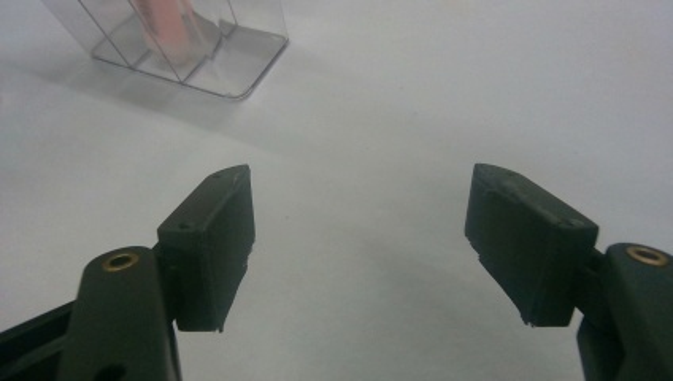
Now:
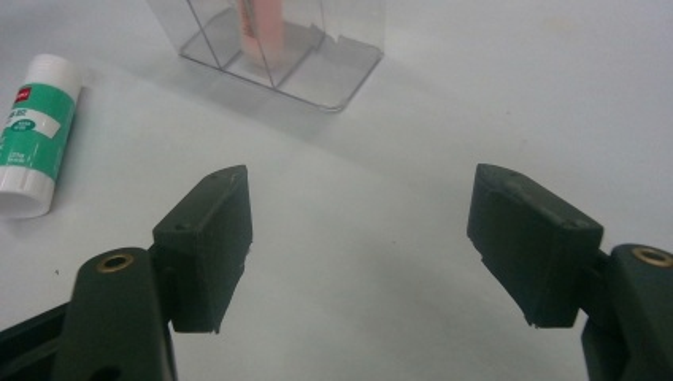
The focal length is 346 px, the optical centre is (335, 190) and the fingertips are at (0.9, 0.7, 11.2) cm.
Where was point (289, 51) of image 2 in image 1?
[197, 46]
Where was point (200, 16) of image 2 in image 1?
[99, 16]
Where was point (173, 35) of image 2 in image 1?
[81, 38]
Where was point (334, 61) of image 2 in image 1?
[237, 51]
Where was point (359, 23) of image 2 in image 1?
[263, 13]
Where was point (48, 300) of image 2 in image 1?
out of view
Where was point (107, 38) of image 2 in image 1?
[17, 45]
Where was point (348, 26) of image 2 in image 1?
[252, 17]
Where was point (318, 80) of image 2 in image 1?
[217, 70]
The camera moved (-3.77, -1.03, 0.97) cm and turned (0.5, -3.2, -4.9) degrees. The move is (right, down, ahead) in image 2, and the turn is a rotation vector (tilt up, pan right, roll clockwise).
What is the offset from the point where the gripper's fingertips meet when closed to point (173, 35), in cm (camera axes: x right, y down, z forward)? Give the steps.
In image 1: (81, 38)
Lens distortion: small
Corrected for the turn = (81, 38) rotated by (-0.5, 3.2, 4.9) degrees = (123, 28)
Shift in x = 123 - 173 = -50 px
Pixels from centre = 123 - 335 = -212 px
Depth = (focal length · move right - pixels from centre · move ahead) / shift = (346 · (-3.77) - (-212) · 0.97) / (-50) = (-1304.42 - (-205.64)) / (-50) = -1098.78 / (-50) = 22.0 cm
Right of the camera = (x - centre x) · depth / focal length = (173 - 335) · 22.0 / 346 = -10.3 cm
Down from the camera = (y - centre y) · depth / focal length = (35 - 190) · 22.0 / 346 = -9.9 cm
Offset = (right, down, depth) - fingertips = (-10.3, -9.9, 22.0) - (0.9, 0.7, 11.2) = (-11.2, -10.6, 10.8) cm
Would closing now pinch that exact spot? no
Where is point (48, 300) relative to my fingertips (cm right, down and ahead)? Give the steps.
In image 1: out of view, so can't triangulate
Depth by eye ≈ 14.6 cm
Right of the camera ≈ -12.3 cm
Down from the camera ≈ 4.7 cm
Offset = (right, down, depth) - fingertips = (-12.3, 4.7, 14.6) - (0.9, 0.7, 11.2) = (-13.2, 4.0, 3.4) cm
Would closing now pinch that exact spot? no
